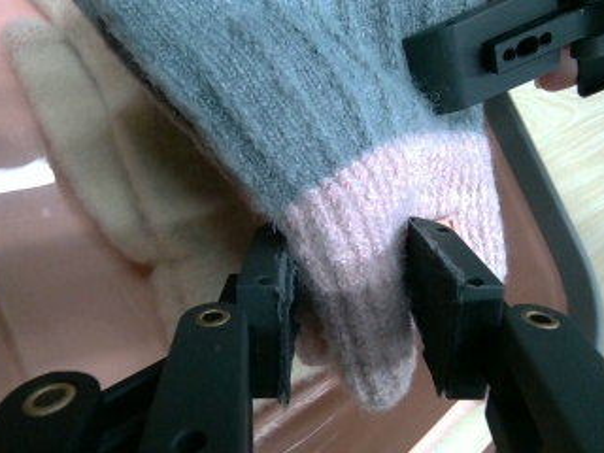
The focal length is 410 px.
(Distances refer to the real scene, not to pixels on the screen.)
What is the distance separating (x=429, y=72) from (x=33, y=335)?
0.148 metres

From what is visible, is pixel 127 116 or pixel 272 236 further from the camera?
pixel 127 116

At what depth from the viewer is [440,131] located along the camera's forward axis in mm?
101

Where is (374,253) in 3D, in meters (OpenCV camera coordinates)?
(0.016, 0.006, 0.089)

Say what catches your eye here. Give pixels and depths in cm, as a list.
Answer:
- cream glove (95,178): 14.4 cm
- grey glove (293,93): 8.6 cm

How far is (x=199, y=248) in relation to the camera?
0.147 m

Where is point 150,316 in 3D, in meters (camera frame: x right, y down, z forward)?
(-0.059, 0.035, 0.160)

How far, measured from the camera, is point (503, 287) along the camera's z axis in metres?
0.069

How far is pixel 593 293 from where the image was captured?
156 mm

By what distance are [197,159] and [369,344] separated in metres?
0.092

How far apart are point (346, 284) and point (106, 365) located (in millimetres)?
107

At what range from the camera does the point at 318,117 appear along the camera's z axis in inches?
3.45

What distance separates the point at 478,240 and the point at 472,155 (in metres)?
0.023

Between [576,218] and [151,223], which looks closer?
[151,223]

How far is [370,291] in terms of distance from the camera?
0.090 meters

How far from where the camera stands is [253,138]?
0.083 metres

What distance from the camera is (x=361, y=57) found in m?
0.095

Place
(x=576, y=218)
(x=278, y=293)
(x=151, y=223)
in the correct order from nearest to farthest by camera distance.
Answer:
(x=278, y=293) < (x=151, y=223) < (x=576, y=218)
